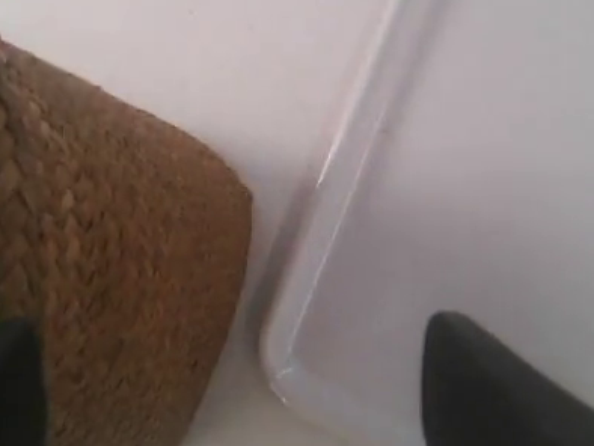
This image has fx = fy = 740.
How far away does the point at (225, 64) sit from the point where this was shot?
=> Approx. 40.4 centimetres.
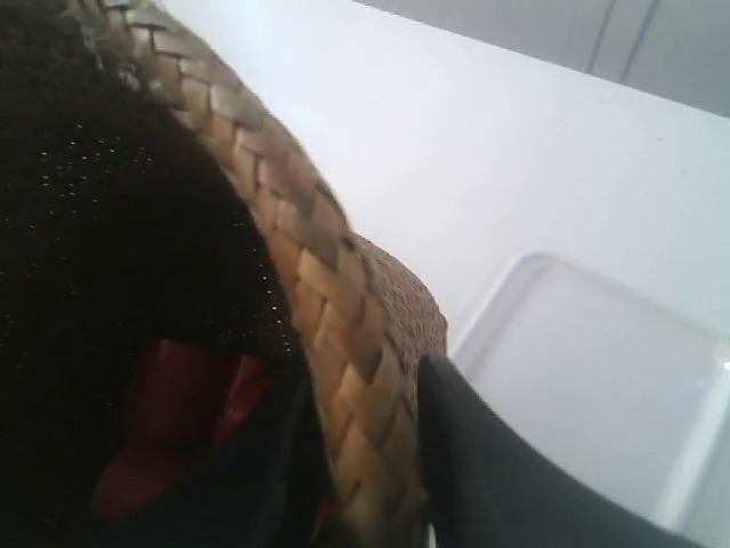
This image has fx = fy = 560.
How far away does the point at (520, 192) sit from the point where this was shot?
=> Approx. 54.1 centimetres.
